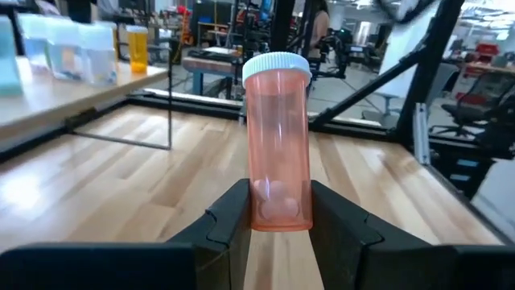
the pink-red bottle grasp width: 2.3 cm
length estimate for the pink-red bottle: 6.6 cm
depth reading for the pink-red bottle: 9.5 cm
